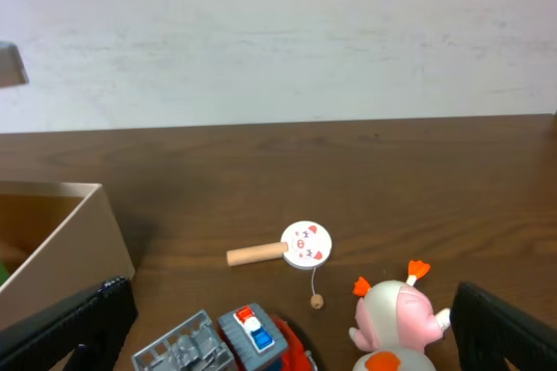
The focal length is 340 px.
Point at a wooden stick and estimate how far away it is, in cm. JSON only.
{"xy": [266, 252], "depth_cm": 32.5}
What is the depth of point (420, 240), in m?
0.35
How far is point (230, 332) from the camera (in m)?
0.19
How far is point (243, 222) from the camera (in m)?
0.38
